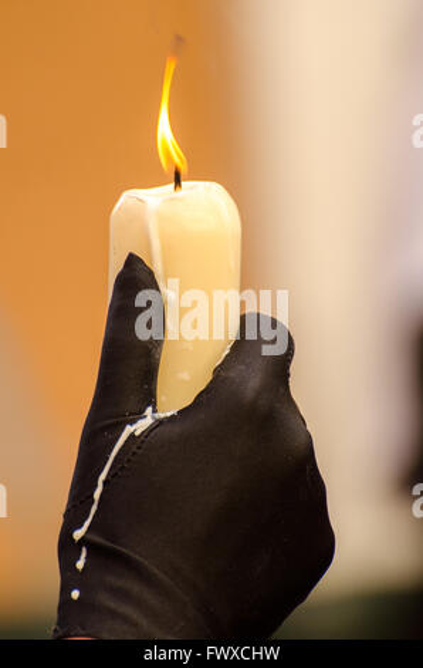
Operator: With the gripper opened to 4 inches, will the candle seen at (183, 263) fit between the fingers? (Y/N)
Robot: Y
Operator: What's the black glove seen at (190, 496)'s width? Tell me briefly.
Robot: Around 3.7 inches, I'd say.
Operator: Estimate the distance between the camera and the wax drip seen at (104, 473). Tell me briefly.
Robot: Approximately 16.1 inches.
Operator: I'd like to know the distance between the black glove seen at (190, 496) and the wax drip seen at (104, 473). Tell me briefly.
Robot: My estimate is 1.3 inches.
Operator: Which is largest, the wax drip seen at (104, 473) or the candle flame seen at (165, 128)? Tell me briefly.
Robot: That would be the wax drip.
